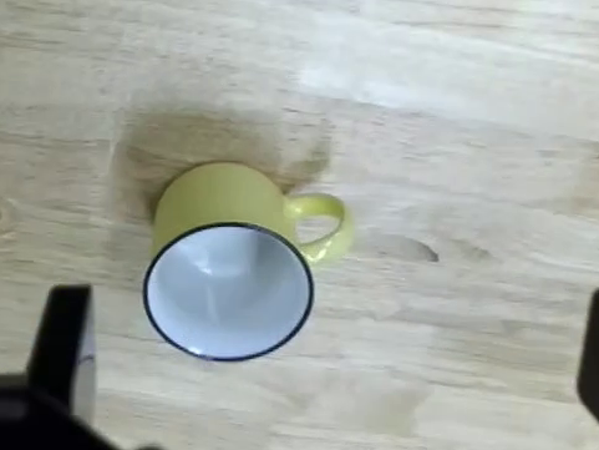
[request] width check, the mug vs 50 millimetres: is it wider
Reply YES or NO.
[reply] YES
